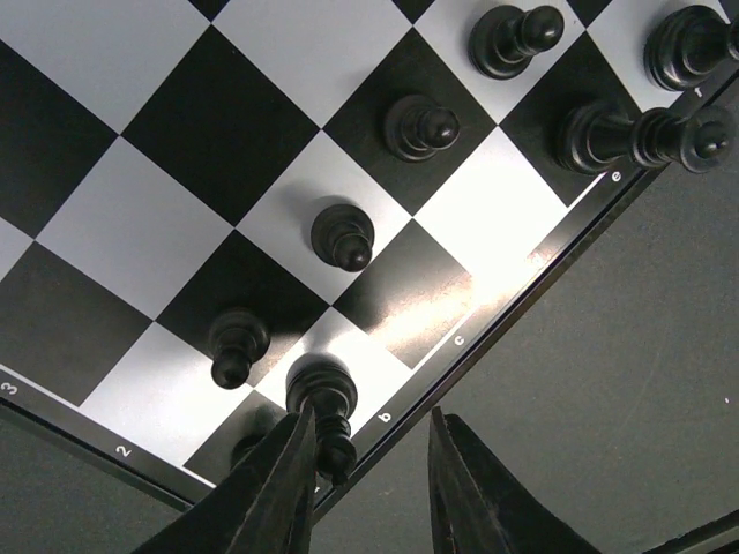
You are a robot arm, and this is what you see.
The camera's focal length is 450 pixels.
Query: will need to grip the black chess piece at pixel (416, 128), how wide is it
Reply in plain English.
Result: The span of the black chess piece at pixel (416, 128) from edge to edge is 0.6 inches.
